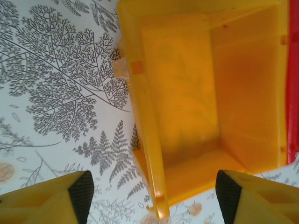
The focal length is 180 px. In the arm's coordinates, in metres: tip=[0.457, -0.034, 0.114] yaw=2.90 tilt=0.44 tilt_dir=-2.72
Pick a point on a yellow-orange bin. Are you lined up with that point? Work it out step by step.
Yellow-orange bin: pixel (145, 117)
Where the gripper would land: (142, 160)
Gap right in the image ≈ 0.002 m
Gap up in the image ≈ 0.028 m
Image right, in the arm's axes = (cos(yaw), sin(yaw)) = (cos(2.90), sin(2.90)) = (-0.971, 0.239)
Image up, in the arm's axes = (-sin(yaw), cos(yaw)) = (-0.239, -0.971)
Move = gap right × image right + gap up × image up = 0.002 × (-0.971, 0.239) + 0.028 × (-0.239, -0.971) = (-0.009, -0.027) m
Goal = tip + move = (0.457, -0.034) + (-0.009, -0.027) = (0.448, -0.061) m
Distance to move = √((-0.009)² + (-0.027)²) = 0.028 m
Lined up (within 0.02 m)? 0.028 ≥ 0.02, so no
